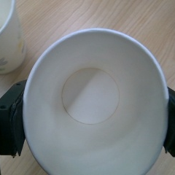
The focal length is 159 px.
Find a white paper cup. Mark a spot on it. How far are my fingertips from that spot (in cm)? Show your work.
Where the fingertips would meet: at (84, 90), depth ≈ 11.2 cm
White paper cup: at (95, 101), depth ≈ 13.9 cm
Forward = object depth − fingertip depth = 13.9 − 11.2 = 2.7 cm
Right of the fingertips ≈ 1.1 cm
Down from the fingertips ≈ 1.0 cm
Total distance = √(forward² + right² + down²) = √(2.7² + 1.1² + 1.0²) = 3.1 cm
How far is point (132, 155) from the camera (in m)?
0.08
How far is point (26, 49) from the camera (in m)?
0.18
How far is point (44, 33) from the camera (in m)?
0.18
